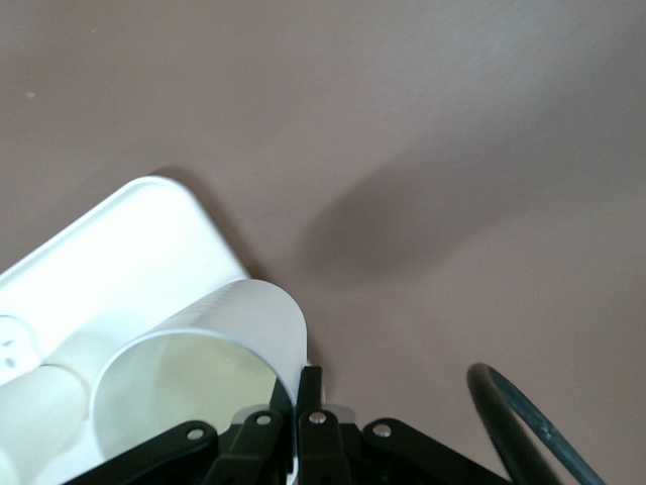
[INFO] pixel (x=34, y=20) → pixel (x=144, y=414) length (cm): 26
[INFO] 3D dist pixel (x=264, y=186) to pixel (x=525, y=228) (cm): 18
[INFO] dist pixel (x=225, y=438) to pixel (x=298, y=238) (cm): 17
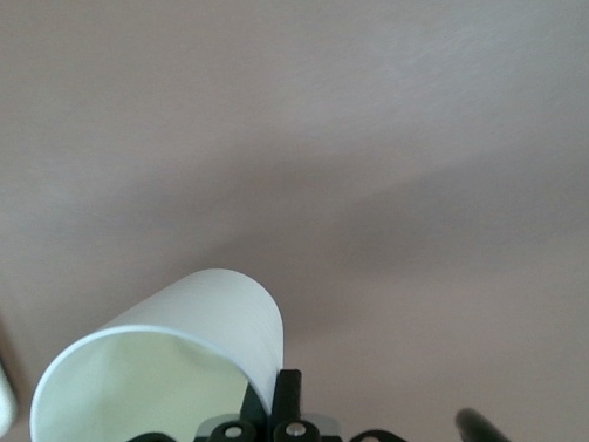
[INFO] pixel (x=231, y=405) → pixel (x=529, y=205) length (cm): 22
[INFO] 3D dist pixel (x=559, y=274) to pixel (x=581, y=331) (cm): 4
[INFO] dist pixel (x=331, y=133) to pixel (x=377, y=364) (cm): 17
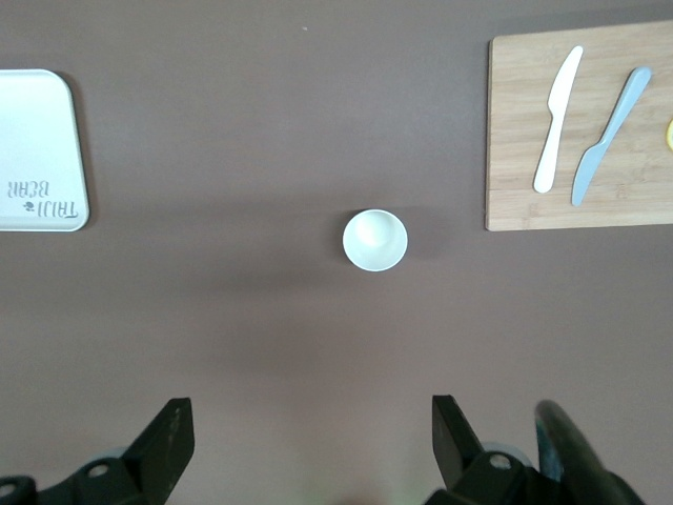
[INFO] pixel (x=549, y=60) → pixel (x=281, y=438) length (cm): 66
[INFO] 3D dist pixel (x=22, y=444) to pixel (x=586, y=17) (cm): 108
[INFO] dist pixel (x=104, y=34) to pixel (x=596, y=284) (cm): 75
